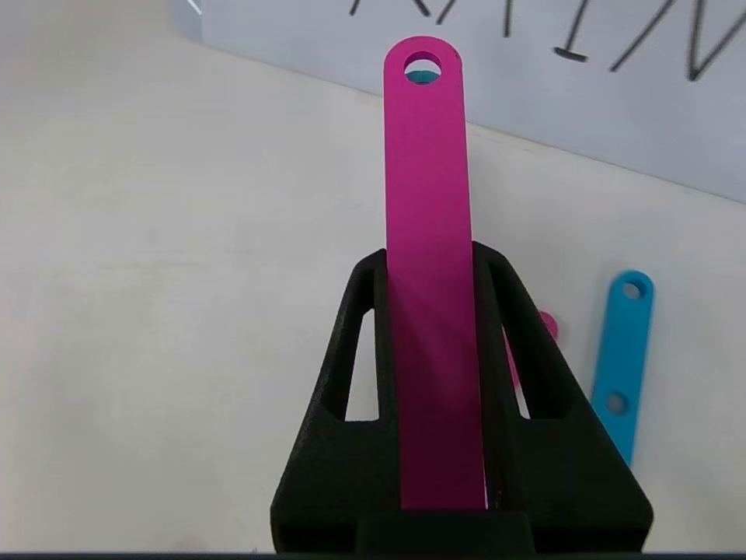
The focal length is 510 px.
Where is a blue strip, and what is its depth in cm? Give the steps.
Position in the image: (632, 288)
Endpoints: (597, 363), (644, 369)
Apparent span = sqrt((644 - 597)^2 + (369 - 363)^2) = 47 px
Real span: about 1.9 cm
Depth = focal length * real span / apparent span = 510 * 1.9 / 47 = 20.6 cm
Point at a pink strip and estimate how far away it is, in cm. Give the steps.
Position in the image: (428, 212)
Endpoints: (388, 275), (472, 271)
Apparent span = sqrt((472 - 388)^2 + (275 - 271)^2) = 84 px
Real span: about 2.0 cm
Depth = focal length * real span / apparent span = 510 * 2.0 / 84 = 12.1 cm
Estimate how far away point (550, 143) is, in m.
0.25
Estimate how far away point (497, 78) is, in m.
0.24
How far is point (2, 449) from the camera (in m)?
0.23
